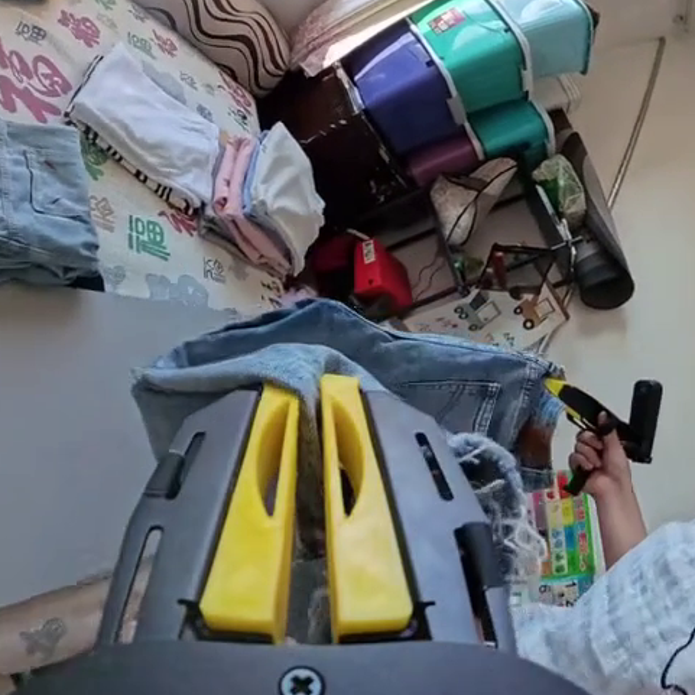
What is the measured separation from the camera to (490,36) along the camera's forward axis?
1199 mm

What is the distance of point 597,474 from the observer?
0.490m

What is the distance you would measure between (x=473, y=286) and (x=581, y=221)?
0.599m

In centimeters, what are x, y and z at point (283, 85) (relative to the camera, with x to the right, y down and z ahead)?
(-24.7, -110.9, 150.6)

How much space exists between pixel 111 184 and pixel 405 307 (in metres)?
1.348

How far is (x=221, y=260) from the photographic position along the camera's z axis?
923 millimetres

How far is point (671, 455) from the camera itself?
145.3cm

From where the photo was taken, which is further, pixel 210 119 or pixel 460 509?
pixel 210 119

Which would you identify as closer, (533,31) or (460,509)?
(460,509)

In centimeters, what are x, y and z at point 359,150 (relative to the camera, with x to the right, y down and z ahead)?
(5.8, -80.1, 155.7)

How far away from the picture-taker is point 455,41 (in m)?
1.262

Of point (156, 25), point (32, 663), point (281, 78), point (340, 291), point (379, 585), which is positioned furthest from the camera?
point (340, 291)

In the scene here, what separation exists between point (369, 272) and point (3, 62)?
1.479 metres

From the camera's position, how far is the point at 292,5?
1.342 meters

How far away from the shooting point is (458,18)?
1.258 metres

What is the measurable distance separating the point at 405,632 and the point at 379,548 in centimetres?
1.7

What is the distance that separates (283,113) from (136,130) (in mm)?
1021

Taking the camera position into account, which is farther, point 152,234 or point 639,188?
point 639,188

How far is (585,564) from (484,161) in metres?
1.842

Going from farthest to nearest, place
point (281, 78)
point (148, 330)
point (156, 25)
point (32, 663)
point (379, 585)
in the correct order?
point (281, 78)
point (156, 25)
point (148, 330)
point (32, 663)
point (379, 585)

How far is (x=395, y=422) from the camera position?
102mm

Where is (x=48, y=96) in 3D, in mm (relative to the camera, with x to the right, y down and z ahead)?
(-561, -497, 558)

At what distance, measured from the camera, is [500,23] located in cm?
118.0
